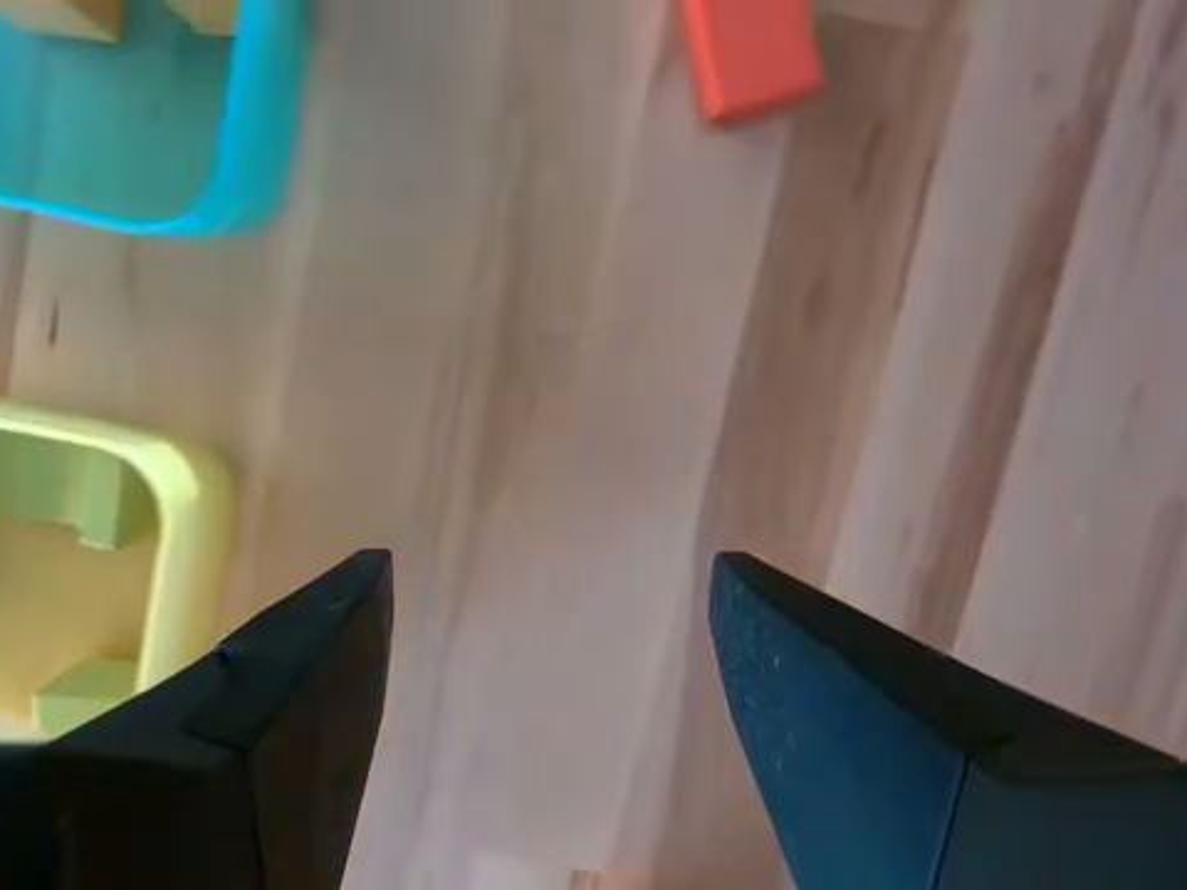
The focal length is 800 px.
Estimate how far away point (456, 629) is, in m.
0.249
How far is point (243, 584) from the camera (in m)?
0.255
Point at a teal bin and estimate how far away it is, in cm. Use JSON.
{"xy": [127, 137], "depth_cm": 24.2}
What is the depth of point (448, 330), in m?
0.241
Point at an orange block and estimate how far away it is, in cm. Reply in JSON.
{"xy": [753, 40], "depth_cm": 21.7}
